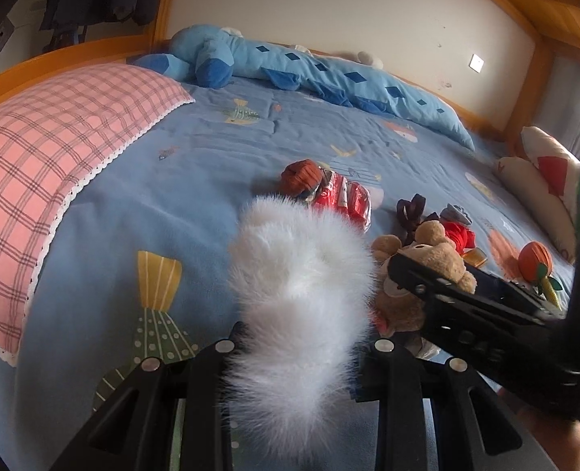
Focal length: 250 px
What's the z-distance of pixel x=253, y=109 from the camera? approximately 60.1 centimetres
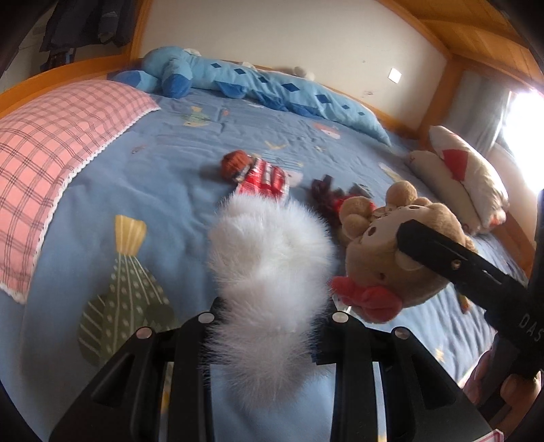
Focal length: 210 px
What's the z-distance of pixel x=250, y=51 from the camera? approximately 79.9 centimetres
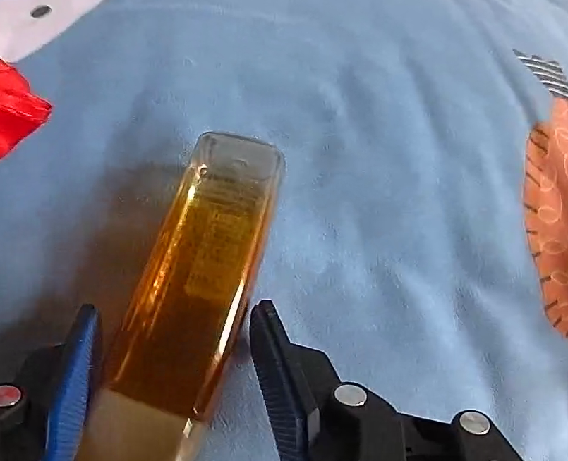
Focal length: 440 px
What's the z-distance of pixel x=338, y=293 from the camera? approximately 14.3 centimetres
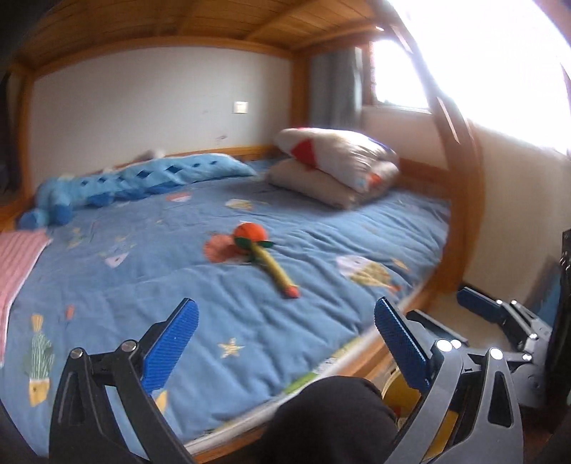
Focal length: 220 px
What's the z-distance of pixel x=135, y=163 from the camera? approximately 103.8 centimetres
